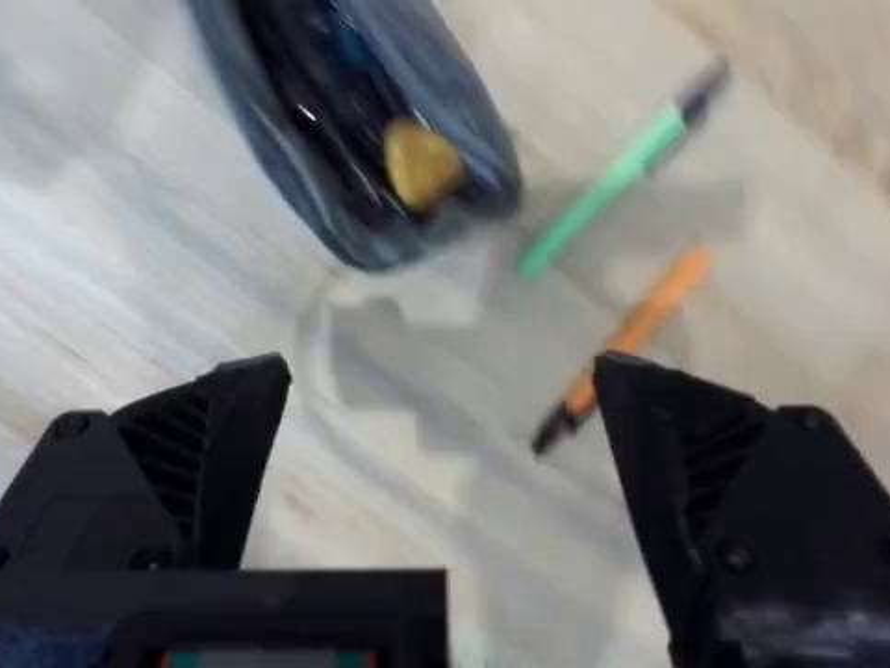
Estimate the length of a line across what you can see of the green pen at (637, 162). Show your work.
True span ≈ 14.6 cm
Endpoints: (522, 278), (727, 73)
Span in the image = sqrt((727 - 522)^2 + (278 - 73)^2) = 290 px
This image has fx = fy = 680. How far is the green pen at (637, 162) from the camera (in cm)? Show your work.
Depth = focal length * true span / span in the image = 680 * 14.6 / 290 = 34.2 cm
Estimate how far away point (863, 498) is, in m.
0.108
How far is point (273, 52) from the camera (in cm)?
31.5
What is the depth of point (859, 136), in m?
0.347
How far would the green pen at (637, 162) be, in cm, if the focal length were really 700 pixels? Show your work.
Depth = focal length * true span / span in the image = 700 * 14.6 / 290 = 35.2 cm
